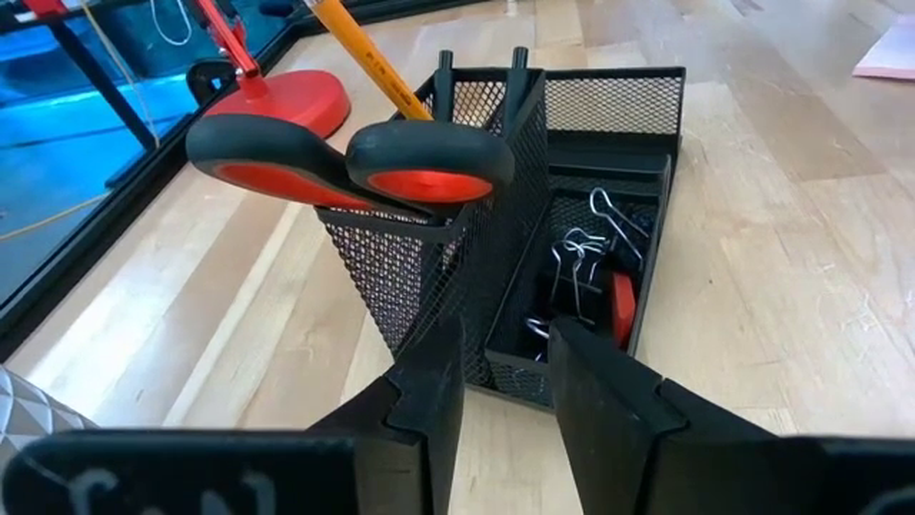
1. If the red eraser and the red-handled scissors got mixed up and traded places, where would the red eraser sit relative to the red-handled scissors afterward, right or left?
left
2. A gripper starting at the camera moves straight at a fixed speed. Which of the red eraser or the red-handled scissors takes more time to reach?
the red eraser
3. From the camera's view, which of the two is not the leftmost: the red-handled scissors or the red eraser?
the red eraser
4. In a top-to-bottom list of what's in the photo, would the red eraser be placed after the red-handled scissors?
yes
